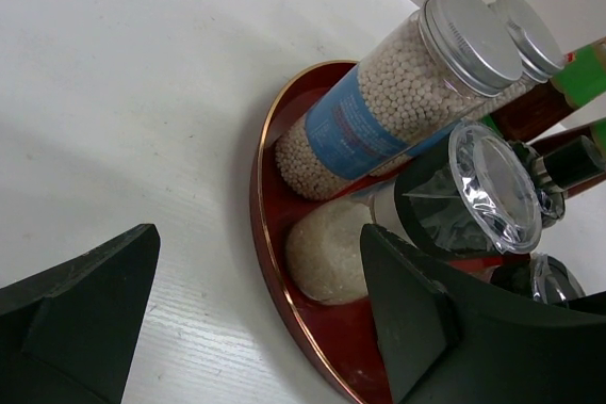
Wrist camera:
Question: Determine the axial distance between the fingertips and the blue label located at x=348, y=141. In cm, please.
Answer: About 9.0 cm along the axis.

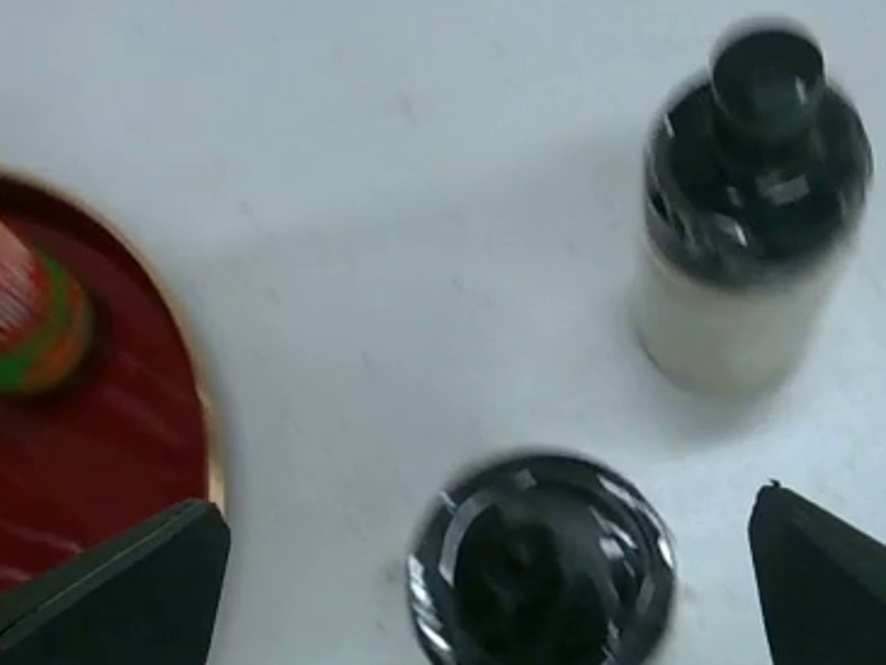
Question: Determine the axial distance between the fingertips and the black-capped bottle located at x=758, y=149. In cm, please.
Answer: About 10.7 cm along the axis.

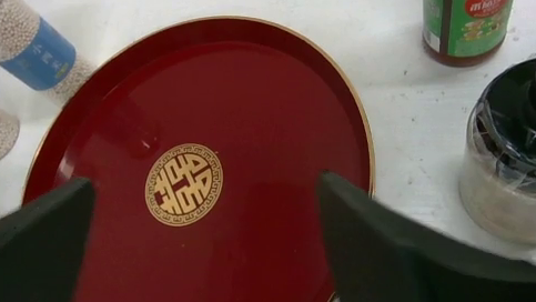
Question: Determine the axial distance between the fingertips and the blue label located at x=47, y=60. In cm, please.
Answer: About 22.5 cm along the axis.

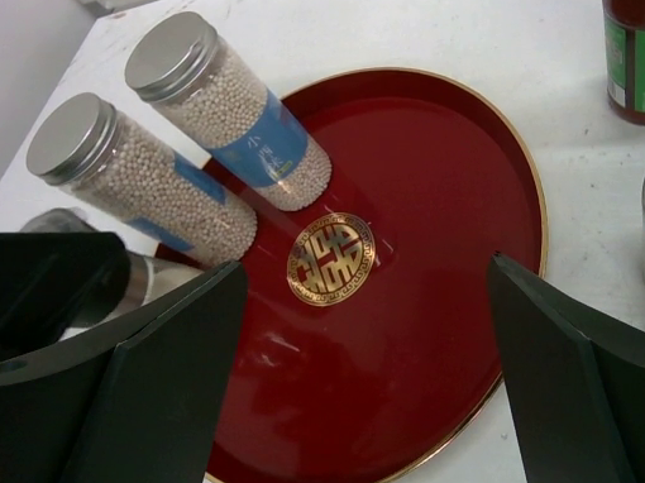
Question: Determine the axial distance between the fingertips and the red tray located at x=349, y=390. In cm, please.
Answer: About 2.7 cm along the axis.

